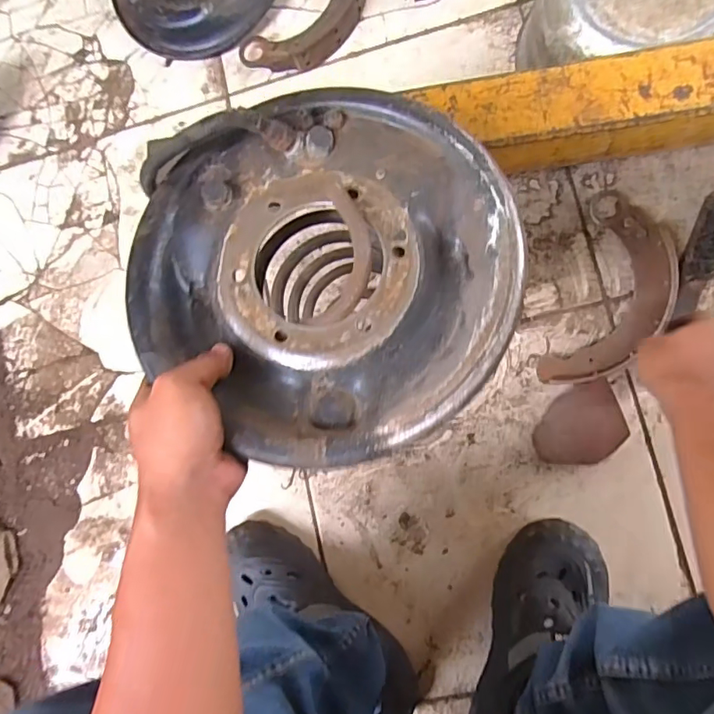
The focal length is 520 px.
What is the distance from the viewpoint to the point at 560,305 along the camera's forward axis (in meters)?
0.623

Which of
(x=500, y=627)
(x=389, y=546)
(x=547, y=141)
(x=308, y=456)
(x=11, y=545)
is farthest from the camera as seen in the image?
(x=11, y=545)

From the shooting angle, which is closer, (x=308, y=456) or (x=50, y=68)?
(x=308, y=456)

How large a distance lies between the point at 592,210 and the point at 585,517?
36.2 centimetres

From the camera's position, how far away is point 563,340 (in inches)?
24.39

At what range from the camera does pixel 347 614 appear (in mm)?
530

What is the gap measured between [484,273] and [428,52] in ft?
1.522

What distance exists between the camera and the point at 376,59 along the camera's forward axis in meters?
0.670

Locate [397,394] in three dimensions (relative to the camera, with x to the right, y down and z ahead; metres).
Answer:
(0.026, 0.024, 0.334)

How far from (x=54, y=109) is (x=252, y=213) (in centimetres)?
58.1

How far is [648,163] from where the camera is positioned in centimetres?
62.1

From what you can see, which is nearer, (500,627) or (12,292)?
(500,627)

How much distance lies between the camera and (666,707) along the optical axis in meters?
0.371

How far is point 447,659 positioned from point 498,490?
0.663 feet

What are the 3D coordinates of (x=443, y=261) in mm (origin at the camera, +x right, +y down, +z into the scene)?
(61, -67, 365)

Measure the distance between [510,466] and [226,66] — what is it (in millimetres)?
644

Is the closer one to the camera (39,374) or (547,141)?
(547,141)

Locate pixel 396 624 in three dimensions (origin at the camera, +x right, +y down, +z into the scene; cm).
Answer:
(4.7, 31.8, 61.4)

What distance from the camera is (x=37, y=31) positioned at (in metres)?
0.756

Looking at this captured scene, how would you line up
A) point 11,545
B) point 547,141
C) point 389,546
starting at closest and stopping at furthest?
point 547,141 → point 389,546 → point 11,545

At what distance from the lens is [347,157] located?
1.223ft

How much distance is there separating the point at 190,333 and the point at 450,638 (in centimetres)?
47.3

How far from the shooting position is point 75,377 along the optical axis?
71.6cm
